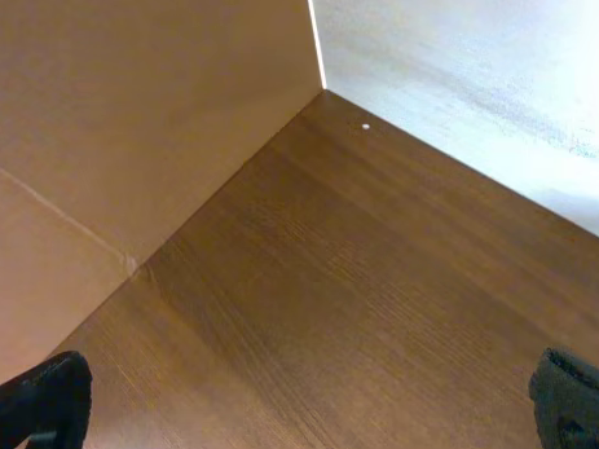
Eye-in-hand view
| the point at x=126, y=397 depth (from camera) (inches) | 21.2 |
| distance from camera to the point at x=243, y=236 (inches) | 24.4 |
| straight-line distance the point at x=445, y=218 to the point at x=304, y=269 (inches) | 8.2 |
| the point at x=360, y=61 camera distance (inches) | 24.1 |
| the point at x=40, y=230 depth from viewpoint (inches) | 18.8 |
| d(the point at x=243, y=236, the point at x=360, y=61) (inches) | 12.1 |
| the point at x=78, y=198 z-depth (inches) | 19.3 |
